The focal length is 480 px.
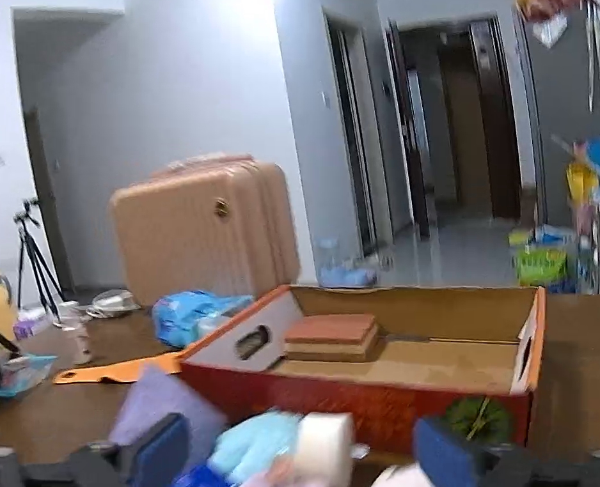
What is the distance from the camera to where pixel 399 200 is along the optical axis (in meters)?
4.634

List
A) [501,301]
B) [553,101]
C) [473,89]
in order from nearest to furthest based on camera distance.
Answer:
[501,301], [553,101], [473,89]

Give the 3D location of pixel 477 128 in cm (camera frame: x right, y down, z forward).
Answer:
(176.2, -119.5, 447.3)

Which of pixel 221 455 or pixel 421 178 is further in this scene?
pixel 421 178

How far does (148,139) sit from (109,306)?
2.924 m

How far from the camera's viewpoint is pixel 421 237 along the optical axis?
14.357 ft

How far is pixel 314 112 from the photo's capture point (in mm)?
3294

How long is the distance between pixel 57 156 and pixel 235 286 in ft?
13.468

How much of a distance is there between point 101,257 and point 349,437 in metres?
4.197

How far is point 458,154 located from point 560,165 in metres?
1.988

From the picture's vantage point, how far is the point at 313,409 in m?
0.367

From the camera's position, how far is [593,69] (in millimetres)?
2397

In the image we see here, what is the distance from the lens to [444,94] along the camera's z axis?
4539 millimetres

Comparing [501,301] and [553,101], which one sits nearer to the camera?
[501,301]

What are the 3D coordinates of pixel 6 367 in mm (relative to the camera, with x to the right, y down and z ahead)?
(-452, 174, 611)

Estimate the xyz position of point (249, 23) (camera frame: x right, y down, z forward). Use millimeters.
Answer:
(-336, -1487, 2943)

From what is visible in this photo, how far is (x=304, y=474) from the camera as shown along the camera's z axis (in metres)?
0.285

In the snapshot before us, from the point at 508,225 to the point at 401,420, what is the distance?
14.408 feet

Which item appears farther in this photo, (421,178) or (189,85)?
(421,178)

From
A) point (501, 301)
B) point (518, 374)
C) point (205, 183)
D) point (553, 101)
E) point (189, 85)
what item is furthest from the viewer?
point (189, 85)

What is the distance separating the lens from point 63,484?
77 mm

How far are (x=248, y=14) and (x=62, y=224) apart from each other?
8.881ft

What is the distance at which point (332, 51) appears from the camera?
3.614 meters
